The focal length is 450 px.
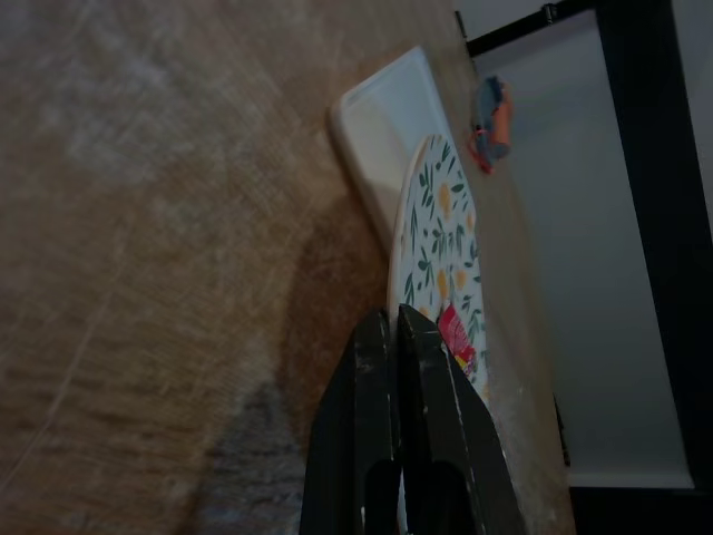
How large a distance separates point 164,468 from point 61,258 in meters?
0.041

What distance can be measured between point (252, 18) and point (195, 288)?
3.54 inches

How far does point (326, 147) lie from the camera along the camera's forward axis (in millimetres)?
163

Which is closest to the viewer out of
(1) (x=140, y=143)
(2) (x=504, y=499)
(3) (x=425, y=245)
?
(2) (x=504, y=499)

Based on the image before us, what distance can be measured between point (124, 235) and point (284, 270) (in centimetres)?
4.7

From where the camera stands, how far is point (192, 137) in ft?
0.332

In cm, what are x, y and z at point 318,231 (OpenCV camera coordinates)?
(-1.2, -1.2, 14.4)

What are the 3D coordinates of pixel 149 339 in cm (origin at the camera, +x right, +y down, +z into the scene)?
(-3.8, 1.3, 8.3)

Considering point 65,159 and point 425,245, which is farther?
point 425,245

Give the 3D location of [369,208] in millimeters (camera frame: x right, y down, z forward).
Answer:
(5, -24, 176)

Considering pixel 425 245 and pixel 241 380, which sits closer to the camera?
pixel 241 380

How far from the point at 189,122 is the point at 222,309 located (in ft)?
0.142

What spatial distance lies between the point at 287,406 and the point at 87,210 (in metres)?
0.064

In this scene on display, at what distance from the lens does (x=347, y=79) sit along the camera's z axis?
19.5 centimetres

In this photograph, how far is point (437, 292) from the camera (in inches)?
6.61

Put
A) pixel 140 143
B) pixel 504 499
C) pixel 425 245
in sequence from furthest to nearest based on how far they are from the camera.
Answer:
pixel 425 245, pixel 140 143, pixel 504 499

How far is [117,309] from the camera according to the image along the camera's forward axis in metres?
0.079

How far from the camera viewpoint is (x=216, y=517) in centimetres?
8.7

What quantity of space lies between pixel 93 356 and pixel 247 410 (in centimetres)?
3.7

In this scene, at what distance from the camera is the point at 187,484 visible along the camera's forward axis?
0.084 meters

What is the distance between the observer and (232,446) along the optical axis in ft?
0.309

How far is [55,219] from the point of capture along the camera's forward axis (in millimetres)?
73

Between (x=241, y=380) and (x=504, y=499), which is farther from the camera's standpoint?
(x=241, y=380)
